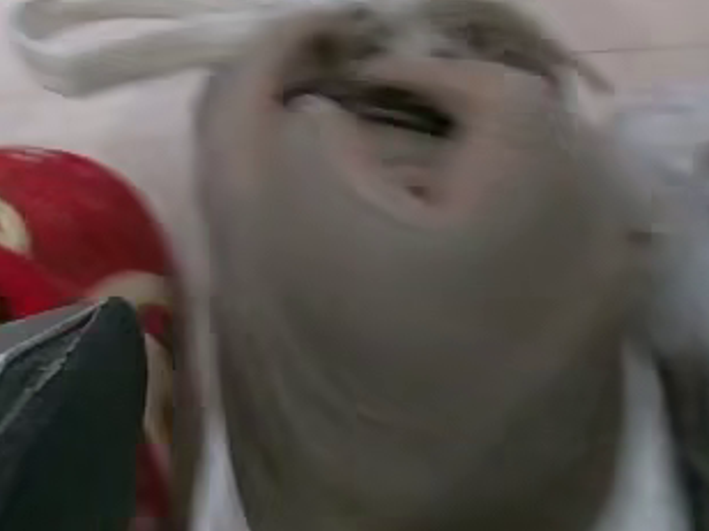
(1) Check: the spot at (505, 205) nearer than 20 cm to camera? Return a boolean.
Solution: True
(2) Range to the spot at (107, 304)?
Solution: 9.0 cm.
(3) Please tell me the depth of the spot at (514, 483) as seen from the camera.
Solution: 10.3 cm.
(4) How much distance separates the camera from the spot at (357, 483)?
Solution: 10.2 cm.
